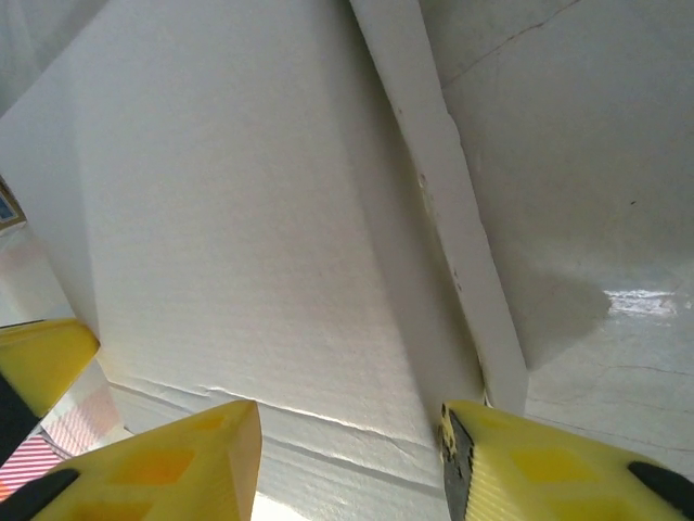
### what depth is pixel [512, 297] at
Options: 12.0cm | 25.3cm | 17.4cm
12.0cm

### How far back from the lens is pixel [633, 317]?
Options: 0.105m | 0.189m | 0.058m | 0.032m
0.105m

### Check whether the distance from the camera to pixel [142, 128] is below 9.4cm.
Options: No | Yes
No

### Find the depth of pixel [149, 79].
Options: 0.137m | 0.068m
0.137m

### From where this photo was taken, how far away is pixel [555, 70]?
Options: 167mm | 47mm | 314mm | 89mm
89mm

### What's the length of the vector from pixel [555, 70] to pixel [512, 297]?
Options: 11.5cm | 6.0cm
6.0cm

